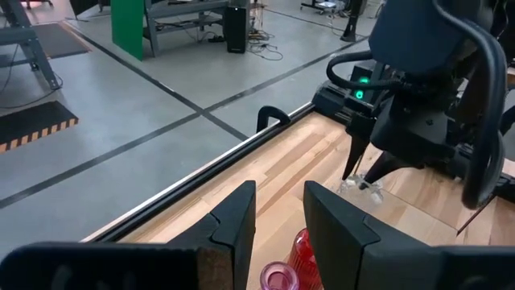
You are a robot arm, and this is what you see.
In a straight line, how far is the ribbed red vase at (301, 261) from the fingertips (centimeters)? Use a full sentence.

The distance from the fingertips to the ribbed red vase at (301, 261) is 21 cm.

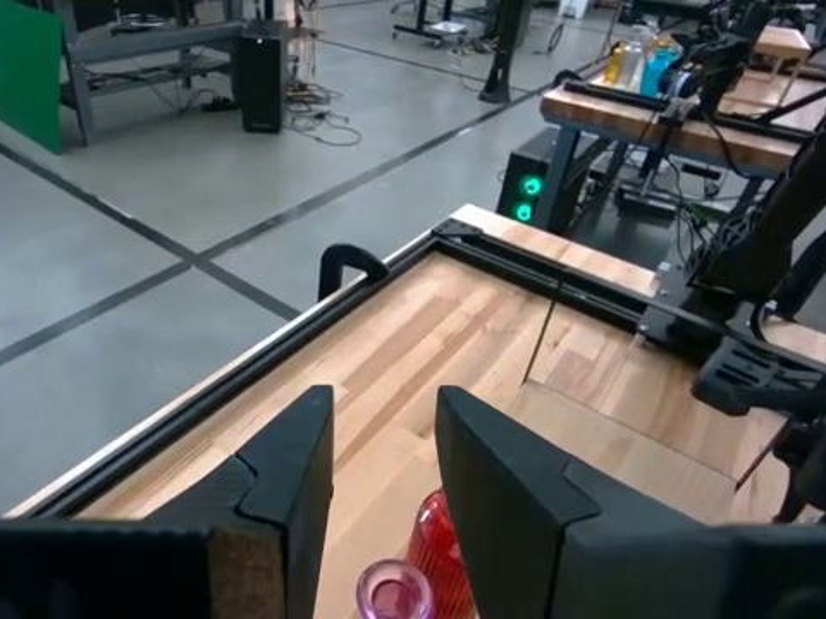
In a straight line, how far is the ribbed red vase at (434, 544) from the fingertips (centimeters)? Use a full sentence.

The distance from the fingertips to the ribbed red vase at (434, 544) is 22 cm.

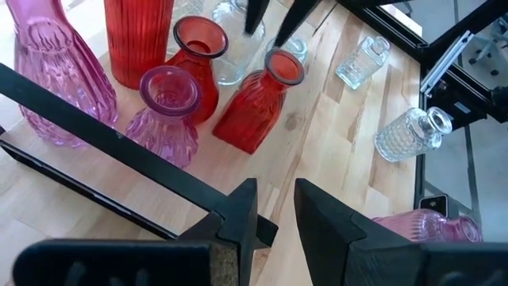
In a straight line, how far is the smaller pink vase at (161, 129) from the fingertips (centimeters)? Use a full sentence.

The distance from the fingertips to the smaller pink vase at (161, 129) is 11 cm.

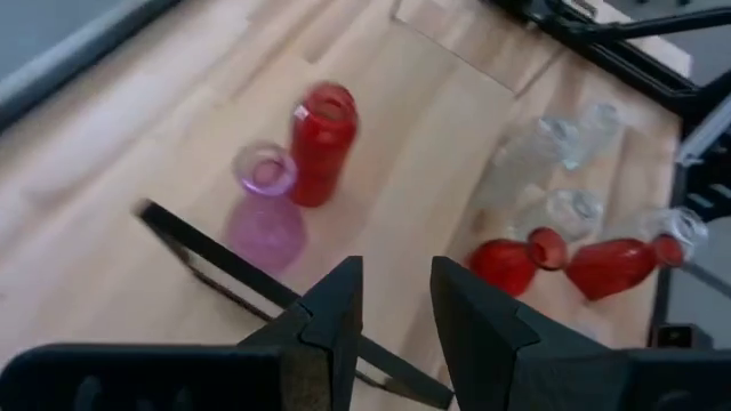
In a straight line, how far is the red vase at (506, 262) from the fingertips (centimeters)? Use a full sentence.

The distance from the fingertips to the red vase at (506, 262) is 30 cm.

